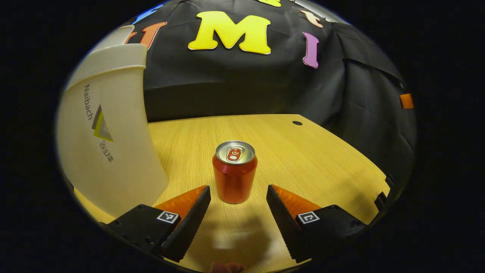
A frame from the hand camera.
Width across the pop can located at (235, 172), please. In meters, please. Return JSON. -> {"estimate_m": 0.054}
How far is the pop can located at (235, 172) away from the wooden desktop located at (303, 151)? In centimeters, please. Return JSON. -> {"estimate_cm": 27.4}
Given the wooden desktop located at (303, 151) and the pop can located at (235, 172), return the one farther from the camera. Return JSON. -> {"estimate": "wooden desktop"}
